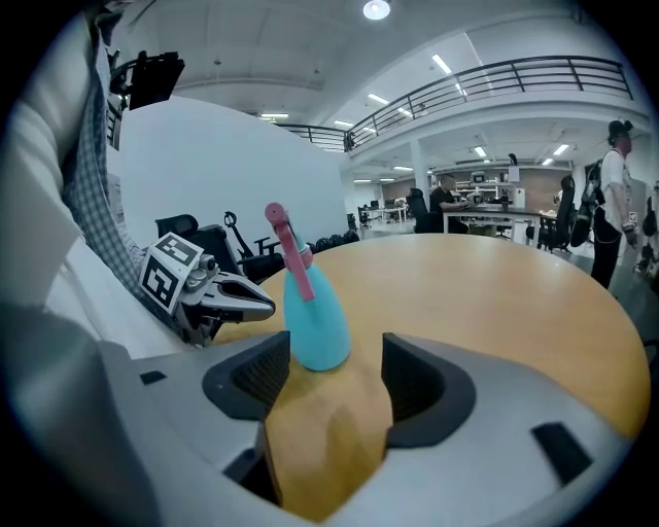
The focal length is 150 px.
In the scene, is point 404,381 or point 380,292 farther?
point 380,292

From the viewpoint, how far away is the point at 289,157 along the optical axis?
247.6cm

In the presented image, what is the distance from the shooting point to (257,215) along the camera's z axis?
7.214ft

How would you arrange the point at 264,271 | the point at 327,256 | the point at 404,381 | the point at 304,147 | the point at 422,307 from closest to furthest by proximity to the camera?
1. the point at 404,381
2. the point at 422,307
3. the point at 327,256
4. the point at 264,271
5. the point at 304,147

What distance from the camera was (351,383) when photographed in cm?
14.7

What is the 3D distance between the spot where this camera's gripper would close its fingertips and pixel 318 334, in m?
0.058

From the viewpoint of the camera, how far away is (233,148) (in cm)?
184.0

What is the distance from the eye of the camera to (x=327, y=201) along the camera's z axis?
3084 mm

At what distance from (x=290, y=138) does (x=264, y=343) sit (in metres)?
3.428

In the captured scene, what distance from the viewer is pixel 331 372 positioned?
16.5cm

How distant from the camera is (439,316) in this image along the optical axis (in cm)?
21.6

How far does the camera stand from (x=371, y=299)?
0.996ft

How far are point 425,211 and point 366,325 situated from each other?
2.454 m

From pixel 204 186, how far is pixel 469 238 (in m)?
2.785

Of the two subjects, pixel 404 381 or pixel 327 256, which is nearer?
pixel 404 381

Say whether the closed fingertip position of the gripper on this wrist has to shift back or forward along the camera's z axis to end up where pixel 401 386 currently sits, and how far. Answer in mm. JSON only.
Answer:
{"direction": "back", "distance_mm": 43}

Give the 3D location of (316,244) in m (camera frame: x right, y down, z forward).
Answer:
(-0.312, -0.265, 2.849)

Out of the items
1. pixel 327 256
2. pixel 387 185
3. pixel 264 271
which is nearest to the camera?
pixel 327 256

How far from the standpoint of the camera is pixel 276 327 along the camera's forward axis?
25.9 cm

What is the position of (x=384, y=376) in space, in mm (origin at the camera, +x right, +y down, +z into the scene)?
(31, 72, 79)

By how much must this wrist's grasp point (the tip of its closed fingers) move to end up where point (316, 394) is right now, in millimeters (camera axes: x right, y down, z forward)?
(-12, 100, 34)

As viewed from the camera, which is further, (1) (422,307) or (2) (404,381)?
(1) (422,307)

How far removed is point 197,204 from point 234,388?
98.97 inches

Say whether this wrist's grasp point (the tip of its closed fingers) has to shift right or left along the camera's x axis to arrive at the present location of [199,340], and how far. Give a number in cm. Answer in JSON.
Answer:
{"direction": "left", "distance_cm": 19.9}

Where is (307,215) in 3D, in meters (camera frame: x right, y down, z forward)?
(-0.483, -0.799, 2.789)

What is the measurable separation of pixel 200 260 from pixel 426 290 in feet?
1.345

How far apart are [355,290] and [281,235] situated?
0.839 feet
